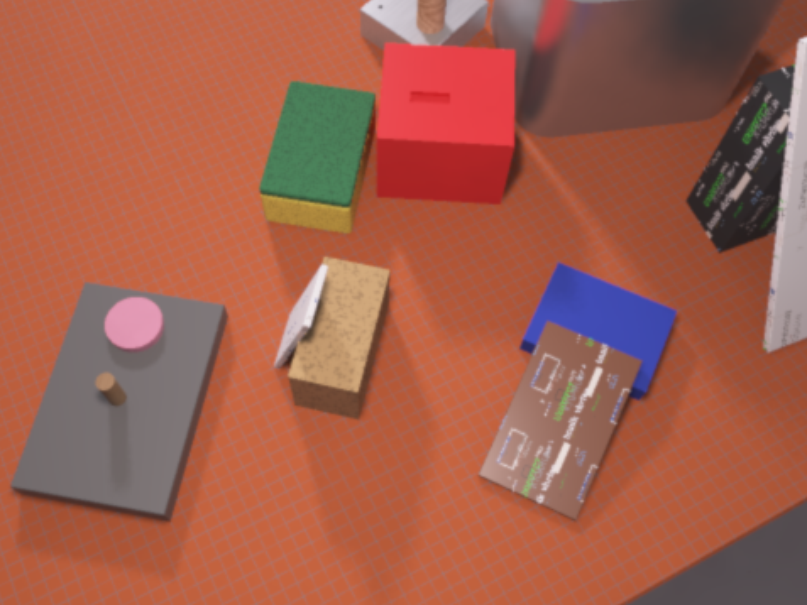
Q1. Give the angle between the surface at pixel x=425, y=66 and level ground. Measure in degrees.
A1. 0

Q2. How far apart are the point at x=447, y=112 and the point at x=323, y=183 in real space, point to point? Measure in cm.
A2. 9.3

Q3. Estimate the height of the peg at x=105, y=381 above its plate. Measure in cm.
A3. 2.7

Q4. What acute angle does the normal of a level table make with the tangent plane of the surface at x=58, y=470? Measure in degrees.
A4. 90

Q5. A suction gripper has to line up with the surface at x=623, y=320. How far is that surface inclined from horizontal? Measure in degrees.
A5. 0

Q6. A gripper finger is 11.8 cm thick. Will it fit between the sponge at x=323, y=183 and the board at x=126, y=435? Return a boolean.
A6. false

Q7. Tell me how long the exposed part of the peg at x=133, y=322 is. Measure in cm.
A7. 0.7

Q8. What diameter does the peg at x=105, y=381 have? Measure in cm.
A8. 1.1

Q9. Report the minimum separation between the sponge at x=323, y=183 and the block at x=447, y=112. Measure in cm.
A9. 0.5

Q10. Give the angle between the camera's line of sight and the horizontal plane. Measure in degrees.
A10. 63

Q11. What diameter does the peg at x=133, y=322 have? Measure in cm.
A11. 3.6

